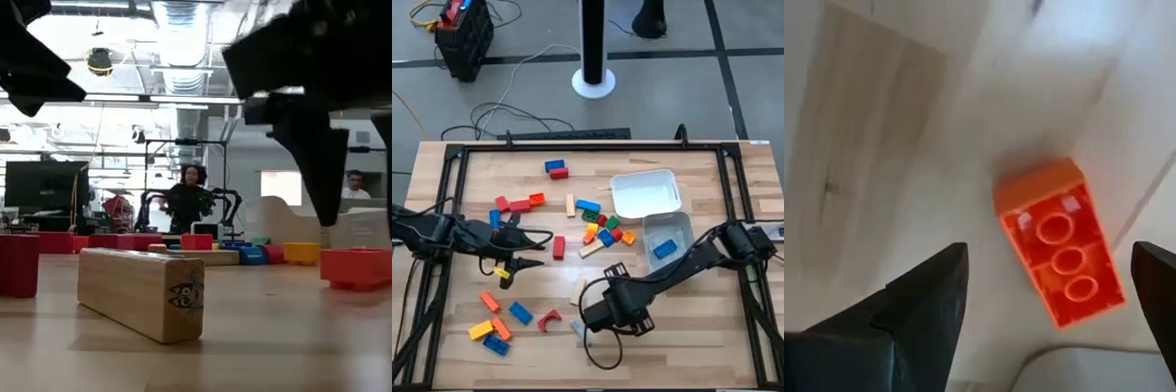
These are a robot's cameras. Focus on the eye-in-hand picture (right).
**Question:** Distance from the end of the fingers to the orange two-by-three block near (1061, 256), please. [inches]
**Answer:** 0.6 inches.

